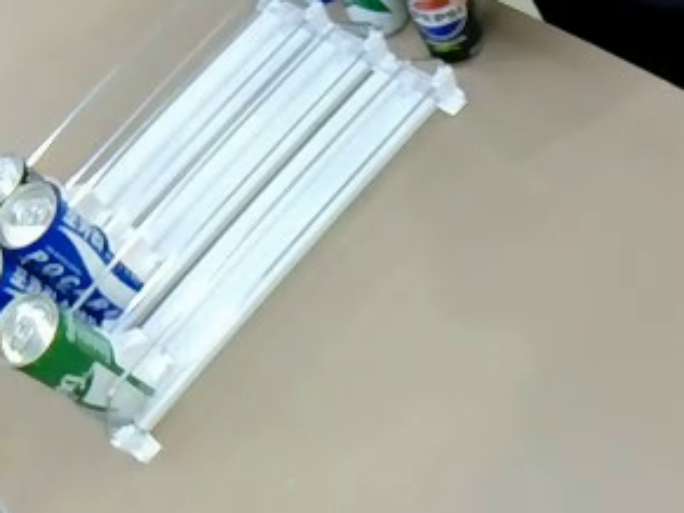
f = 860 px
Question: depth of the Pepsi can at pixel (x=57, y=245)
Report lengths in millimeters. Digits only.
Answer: 573

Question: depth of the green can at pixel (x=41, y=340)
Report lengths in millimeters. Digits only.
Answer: 518

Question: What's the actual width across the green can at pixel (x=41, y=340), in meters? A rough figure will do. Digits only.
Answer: 0.05

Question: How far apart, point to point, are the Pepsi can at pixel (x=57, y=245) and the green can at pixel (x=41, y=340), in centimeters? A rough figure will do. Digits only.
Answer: 8

